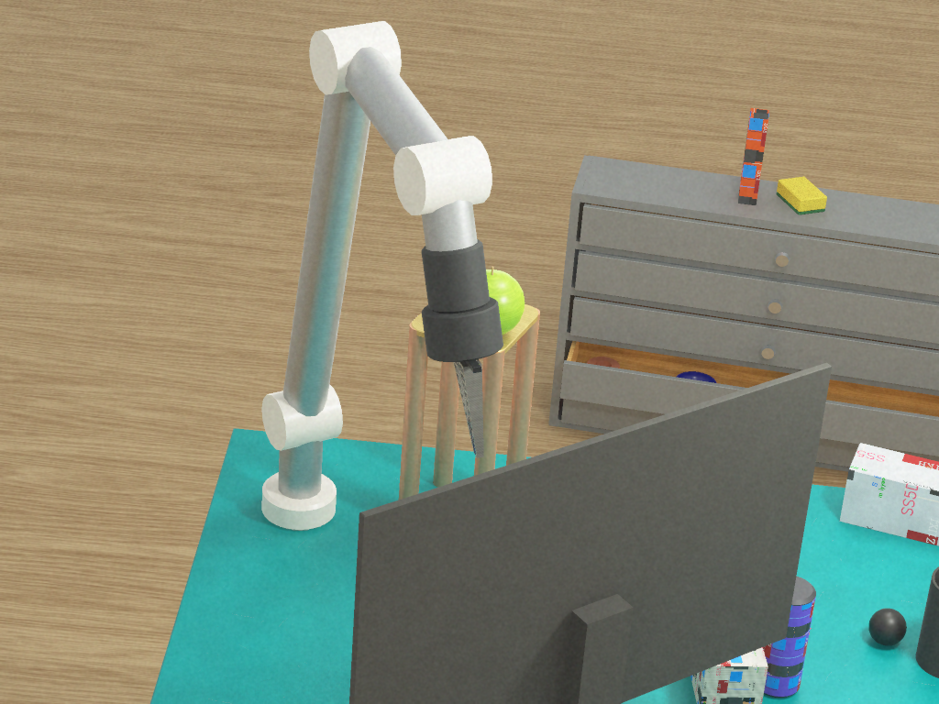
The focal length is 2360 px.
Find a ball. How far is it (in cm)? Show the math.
Pixel: (888, 627)
Endpoints: (874, 613), (900, 640)
Size in the image = √((900 − 874)² + (640 − 613)²) = 37 px
Physical size ≈ 4.2 cm
Distance = focal length × physical size / size in the image = 2360 × 4.2 / 37 = 267.9 cm
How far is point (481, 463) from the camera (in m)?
2.740
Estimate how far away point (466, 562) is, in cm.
212.8
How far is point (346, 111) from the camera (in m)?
2.473
